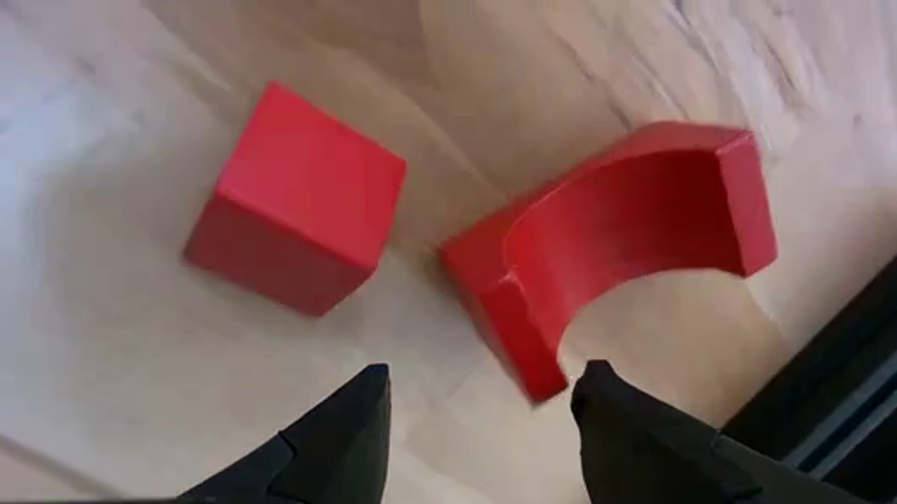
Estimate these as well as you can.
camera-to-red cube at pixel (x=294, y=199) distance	9.7 cm
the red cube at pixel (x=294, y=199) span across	3.1 cm
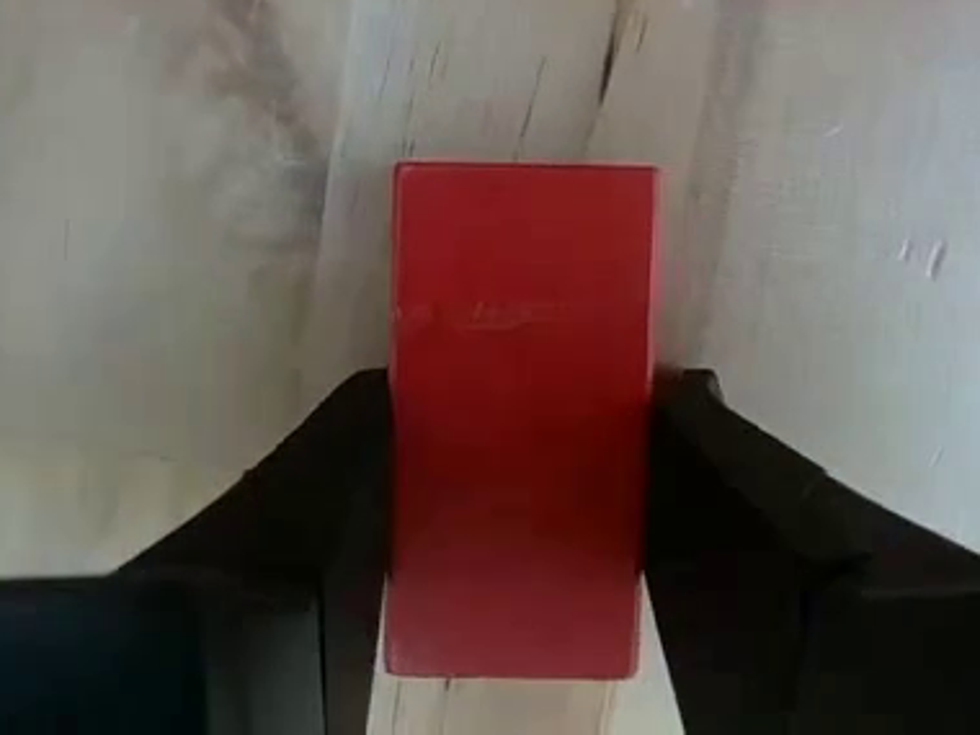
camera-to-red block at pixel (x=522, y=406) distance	9.0 cm
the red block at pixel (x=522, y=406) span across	2.7 cm
